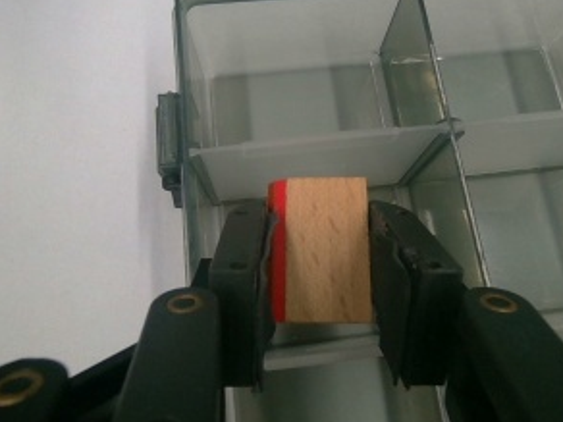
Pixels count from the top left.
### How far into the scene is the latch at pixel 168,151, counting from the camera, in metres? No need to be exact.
about 0.11 metres

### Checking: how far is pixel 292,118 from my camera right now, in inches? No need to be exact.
about 6 inches

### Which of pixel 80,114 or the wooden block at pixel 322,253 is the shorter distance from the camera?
the wooden block at pixel 322,253

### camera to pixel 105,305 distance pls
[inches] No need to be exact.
about 5 inches

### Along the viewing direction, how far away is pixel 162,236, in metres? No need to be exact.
about 0.14 metres

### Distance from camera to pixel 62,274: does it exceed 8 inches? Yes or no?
no

